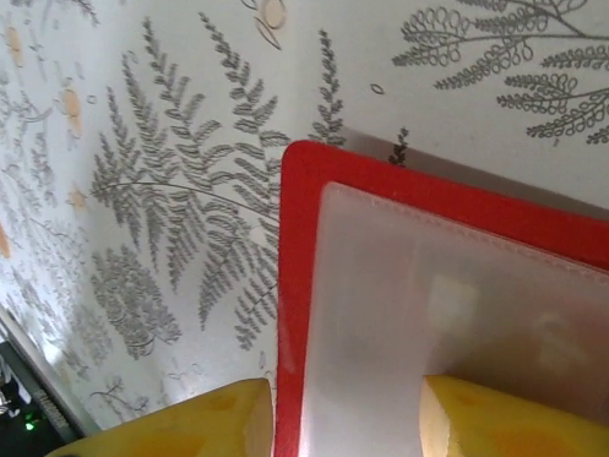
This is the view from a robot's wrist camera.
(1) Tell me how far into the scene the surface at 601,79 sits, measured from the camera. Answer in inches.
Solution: about 2.6 in
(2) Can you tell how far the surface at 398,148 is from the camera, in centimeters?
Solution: about 9.5 cm
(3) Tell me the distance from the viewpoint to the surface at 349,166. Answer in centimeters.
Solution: about 9.8 cm
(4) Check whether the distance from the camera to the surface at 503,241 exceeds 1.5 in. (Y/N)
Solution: Y
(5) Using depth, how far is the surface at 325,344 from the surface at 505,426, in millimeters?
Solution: about 53 mm
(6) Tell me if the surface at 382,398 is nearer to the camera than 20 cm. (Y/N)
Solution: Y
